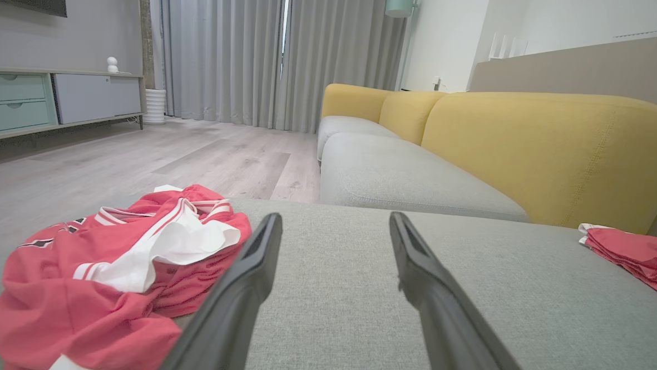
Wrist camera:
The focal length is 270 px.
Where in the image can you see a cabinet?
(39, 100)
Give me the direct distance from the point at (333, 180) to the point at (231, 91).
Roughly 3.27m.
